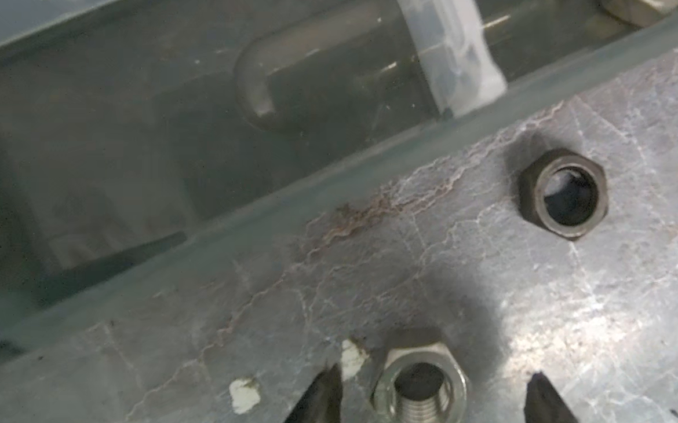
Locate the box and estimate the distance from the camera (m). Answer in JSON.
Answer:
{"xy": [153, 126], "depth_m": 0.115}

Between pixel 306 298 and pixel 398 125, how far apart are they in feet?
0.169

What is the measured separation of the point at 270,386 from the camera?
119 mm

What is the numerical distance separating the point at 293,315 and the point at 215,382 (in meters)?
0.027

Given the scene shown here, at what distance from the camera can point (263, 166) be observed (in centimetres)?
11.2

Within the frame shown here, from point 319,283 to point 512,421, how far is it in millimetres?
67

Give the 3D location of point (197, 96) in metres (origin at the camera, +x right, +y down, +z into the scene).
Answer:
(-0.036, -0.029, 0.112)

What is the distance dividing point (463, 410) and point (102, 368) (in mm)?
97

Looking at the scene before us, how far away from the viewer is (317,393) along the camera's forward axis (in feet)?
0.292

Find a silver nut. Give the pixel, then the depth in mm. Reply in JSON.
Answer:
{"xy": [421, 397], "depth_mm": 113}

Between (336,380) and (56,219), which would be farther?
(56,219)

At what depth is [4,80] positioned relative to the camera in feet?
0.389

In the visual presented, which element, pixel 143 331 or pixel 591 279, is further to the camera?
pixel 143 331

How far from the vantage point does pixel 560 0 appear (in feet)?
0.305

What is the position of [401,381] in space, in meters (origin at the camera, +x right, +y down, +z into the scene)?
(0.019, 0.044, 0.112)

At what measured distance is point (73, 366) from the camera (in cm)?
12.7

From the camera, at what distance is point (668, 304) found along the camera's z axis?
0.324ft

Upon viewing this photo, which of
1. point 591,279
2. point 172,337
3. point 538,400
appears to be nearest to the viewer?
point 538,400

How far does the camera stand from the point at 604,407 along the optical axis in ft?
0.345
